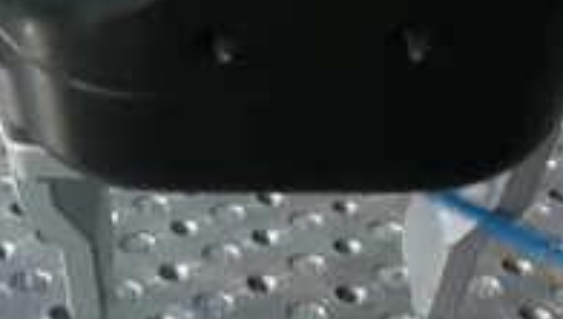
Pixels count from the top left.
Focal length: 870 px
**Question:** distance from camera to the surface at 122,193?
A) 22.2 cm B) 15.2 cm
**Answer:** A)

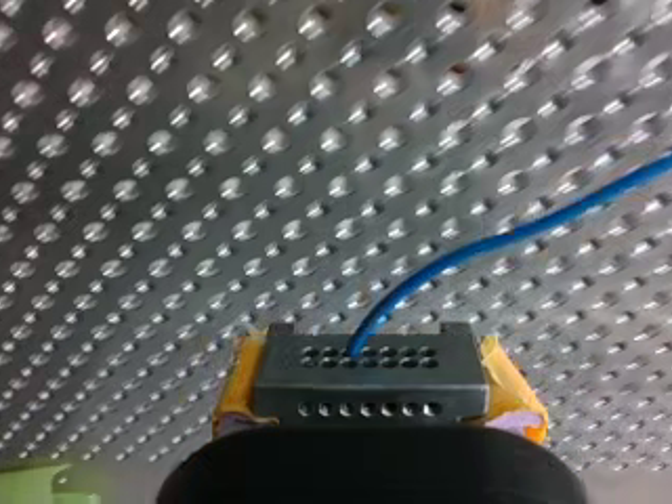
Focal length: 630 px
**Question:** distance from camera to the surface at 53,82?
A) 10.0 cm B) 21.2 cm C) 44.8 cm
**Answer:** B)

